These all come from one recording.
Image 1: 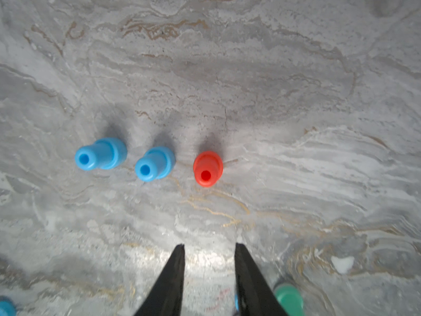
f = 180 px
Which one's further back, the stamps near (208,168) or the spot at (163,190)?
The spot at (163,190).
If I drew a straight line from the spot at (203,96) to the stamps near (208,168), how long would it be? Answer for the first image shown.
About 6.6 centimetres.
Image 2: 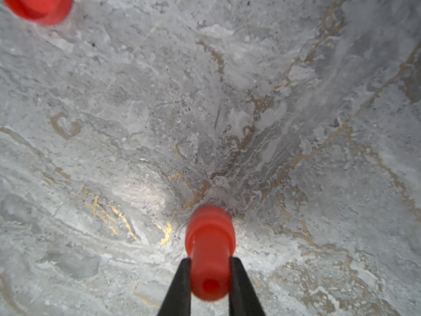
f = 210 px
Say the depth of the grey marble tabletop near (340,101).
About 9.9 centimetres.
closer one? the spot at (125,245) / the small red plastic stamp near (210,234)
The small red plastic stamp near (210,234).
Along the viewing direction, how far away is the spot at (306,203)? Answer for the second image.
About 11.4 centimetres.
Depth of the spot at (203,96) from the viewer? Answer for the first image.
About 15.8 centimetres.
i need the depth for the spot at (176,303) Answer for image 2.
About 6.9 centimetres.
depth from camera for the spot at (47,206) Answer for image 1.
About 18.3 centimetres.
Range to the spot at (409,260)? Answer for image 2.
About 12.4 centimetres.
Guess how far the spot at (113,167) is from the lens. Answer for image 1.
About 15.9 centimetres.
